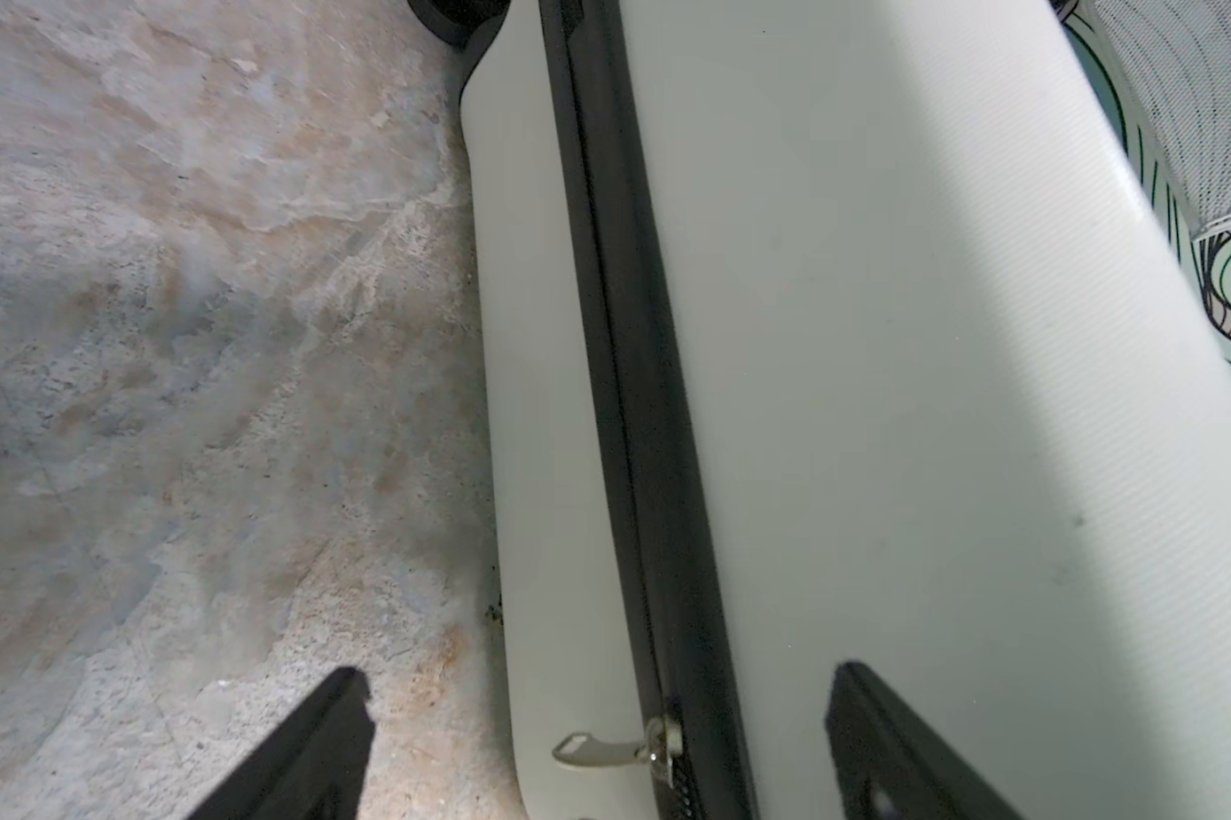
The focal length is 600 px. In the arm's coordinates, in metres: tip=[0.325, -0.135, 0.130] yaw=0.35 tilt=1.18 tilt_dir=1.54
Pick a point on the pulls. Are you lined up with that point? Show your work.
Pulls: at (595, 750)
Spot straight below the gripper: (316, 703)
Gap right in the image ≈ 0.055 m
Gap up in the image ≈ -0.010 m
Image right, in the arm's axes = (cos(yaw), sin(yaw)) = (cos(0.35), sin(0.35)) = (0.939, 0.343)
Image up, in the arm's axes = (-sin(yaw), cos(yaw)) = (-0.343, 0.939)
Move = gap right × image right + gap up × image up = 0.055 × (0.939, 0.343) + (-0.010) × (-0.343, 0.939) = (0.055, 0.009) m
Target = tip + move = (0.325, -0.135) + (0.055, 0.009) = (0.380, -0.126) m
Length of the move = √(0.055² + 0.009²) = 0.056 m
Lined up (within 0.02 m)? 0.056 ≥ 0.02, so no
